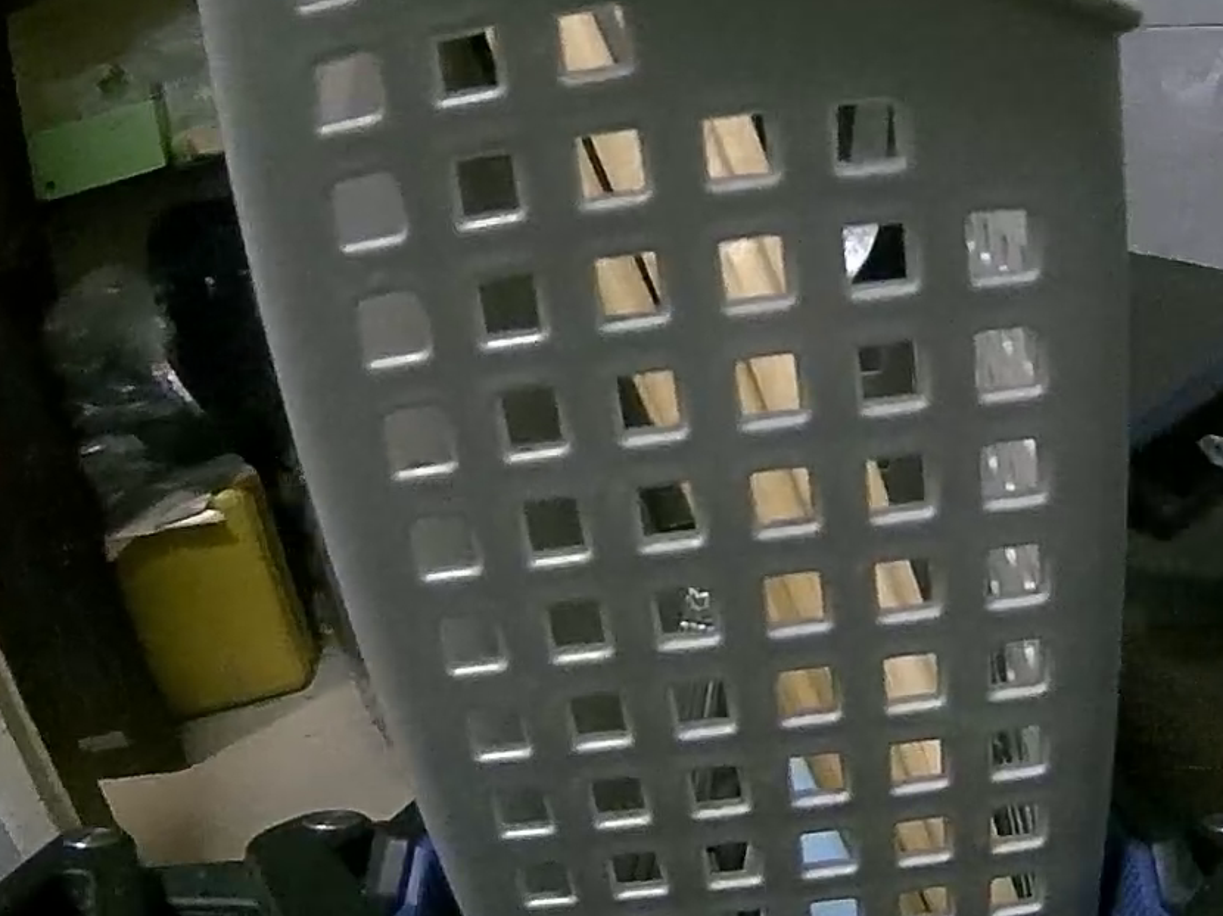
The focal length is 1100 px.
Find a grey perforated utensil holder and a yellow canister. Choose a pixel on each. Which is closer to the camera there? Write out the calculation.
Grey perforated utensil holder: at (710, 374), depth: about 7.9 cm
Yellow canister: at (211, 598), depth: about 156.1 cm
Compare the depths: 7.9 < 156.1
Closer to the camera: grey perforated utensil holder
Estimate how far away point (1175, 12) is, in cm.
55.1
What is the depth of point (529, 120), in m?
0.072
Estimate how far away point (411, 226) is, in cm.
7.4
